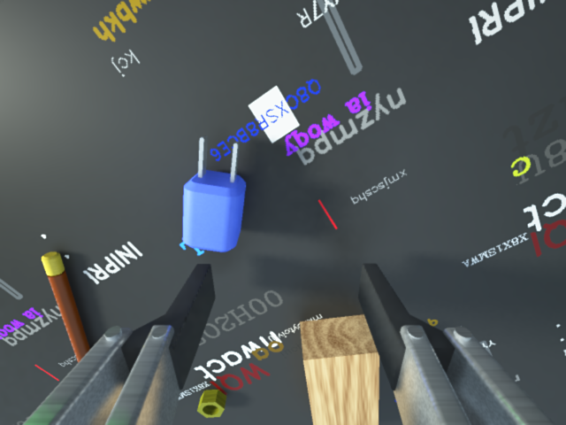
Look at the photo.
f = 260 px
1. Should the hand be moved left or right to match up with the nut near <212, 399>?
left
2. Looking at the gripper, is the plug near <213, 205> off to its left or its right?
left
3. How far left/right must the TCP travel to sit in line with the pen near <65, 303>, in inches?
4.6 inches left
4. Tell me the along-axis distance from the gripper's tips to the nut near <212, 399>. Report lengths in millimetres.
5 millimetres
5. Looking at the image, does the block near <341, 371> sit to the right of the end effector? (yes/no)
yes
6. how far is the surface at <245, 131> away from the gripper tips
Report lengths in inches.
2.8 inches
